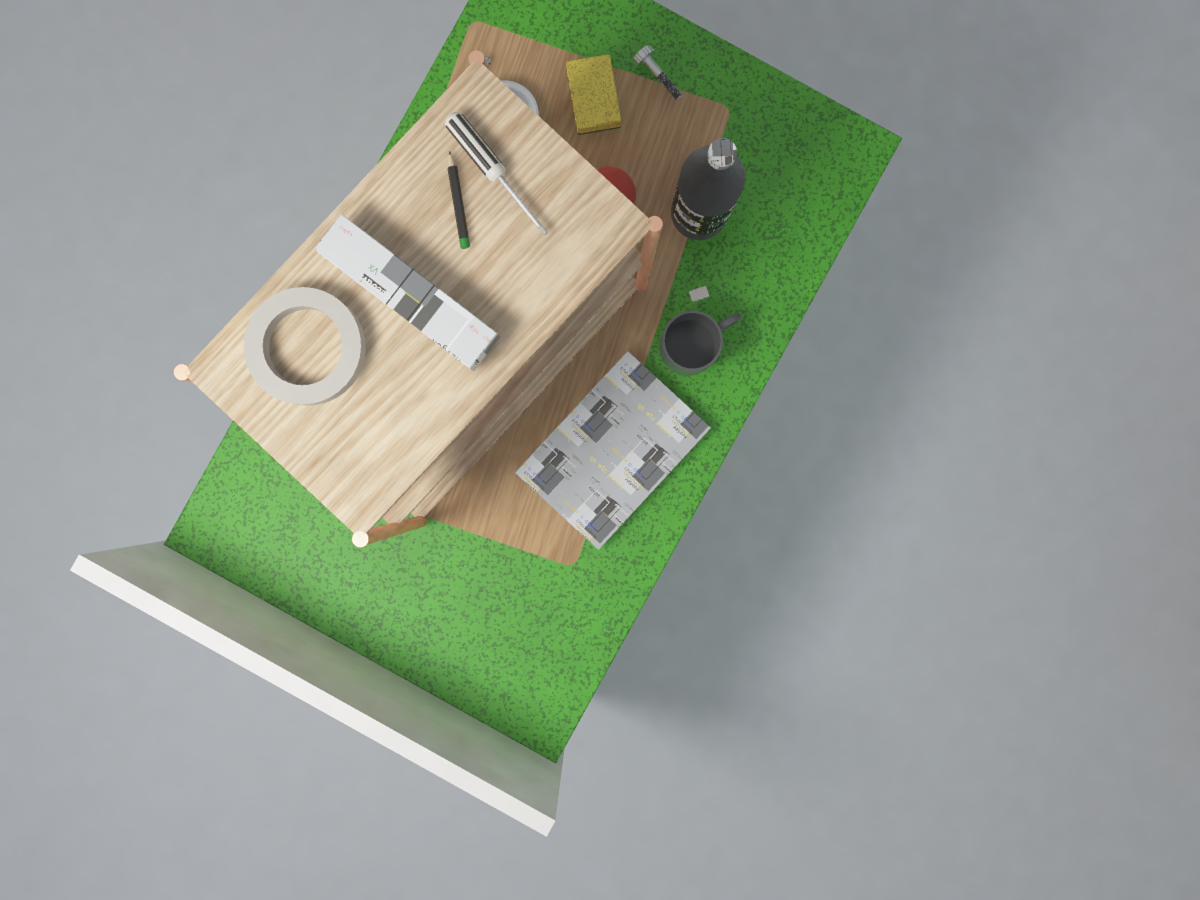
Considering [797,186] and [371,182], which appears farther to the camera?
[797,186]

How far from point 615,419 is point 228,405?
1.772 feet

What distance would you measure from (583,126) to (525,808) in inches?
33.31

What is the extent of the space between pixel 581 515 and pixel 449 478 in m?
0.178

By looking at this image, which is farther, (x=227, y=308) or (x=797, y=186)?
(x=227, y=308)

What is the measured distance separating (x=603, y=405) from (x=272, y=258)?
0.981m

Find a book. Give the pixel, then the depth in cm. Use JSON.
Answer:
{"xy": [612, 450], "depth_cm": 157.2}

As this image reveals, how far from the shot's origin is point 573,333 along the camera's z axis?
4.557 feet

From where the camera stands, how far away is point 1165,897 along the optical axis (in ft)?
7.403

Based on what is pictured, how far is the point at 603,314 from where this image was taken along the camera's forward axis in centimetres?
158.6

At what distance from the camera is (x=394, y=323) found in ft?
3.912

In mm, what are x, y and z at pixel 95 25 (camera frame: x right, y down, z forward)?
(-944, -794, 2282)

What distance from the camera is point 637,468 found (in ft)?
5.155

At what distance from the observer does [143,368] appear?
2272 millimetres

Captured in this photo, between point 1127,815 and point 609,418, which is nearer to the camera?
point 609,418

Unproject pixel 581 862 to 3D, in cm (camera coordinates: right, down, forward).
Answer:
(-3.4, 76.3, 225.8)

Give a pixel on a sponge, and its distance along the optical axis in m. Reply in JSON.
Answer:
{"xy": [593, 94], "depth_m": 1.573}

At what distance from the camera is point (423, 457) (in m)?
1.190

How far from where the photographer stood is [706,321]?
1.551m
